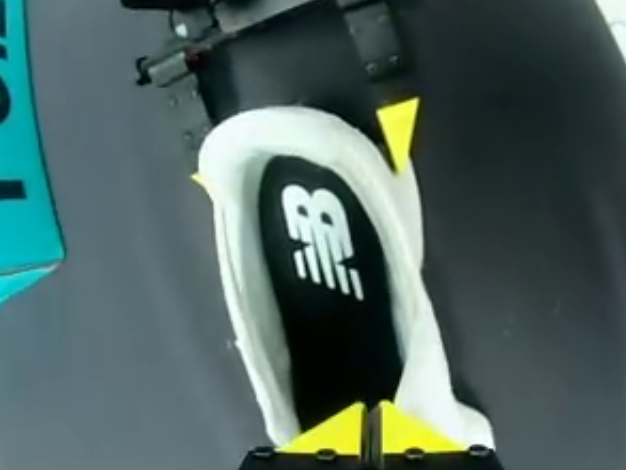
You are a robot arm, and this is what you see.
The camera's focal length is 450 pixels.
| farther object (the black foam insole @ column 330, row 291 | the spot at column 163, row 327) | the spot at column 163, row 327 |
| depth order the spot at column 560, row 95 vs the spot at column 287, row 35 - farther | the spot at column 287, row 35 |
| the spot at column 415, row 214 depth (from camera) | 9 inches |
